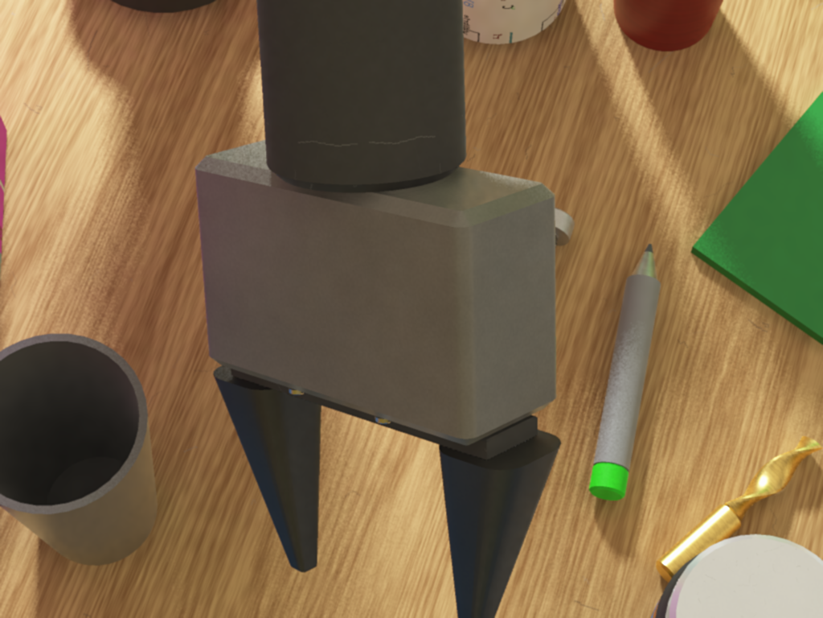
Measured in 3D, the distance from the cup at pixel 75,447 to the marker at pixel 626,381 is 22.6 centimetres.
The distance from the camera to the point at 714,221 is 76.3 centimetres.
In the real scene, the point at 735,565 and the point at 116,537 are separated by 23.7 centimetres, point to point.
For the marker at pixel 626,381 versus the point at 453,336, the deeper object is the marker at pixel 626,381.
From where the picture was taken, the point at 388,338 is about 46.3 centimetres away.
